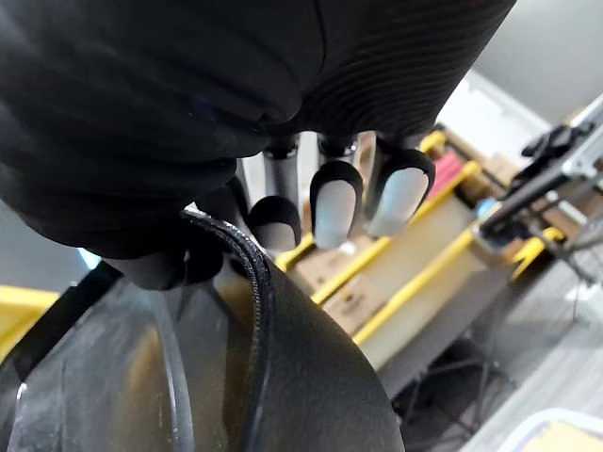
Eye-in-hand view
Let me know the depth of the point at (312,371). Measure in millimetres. 65 mm or so.
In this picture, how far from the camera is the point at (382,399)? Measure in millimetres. 75 mm, roughly.
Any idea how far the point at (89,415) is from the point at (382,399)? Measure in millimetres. That's roughly 150 mm.
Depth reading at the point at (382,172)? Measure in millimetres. Close to 102 mm.
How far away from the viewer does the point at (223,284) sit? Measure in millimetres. 91 mm from the camera.
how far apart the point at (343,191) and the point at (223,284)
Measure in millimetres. Around 53 mm, point to point.
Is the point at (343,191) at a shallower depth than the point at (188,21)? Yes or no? no
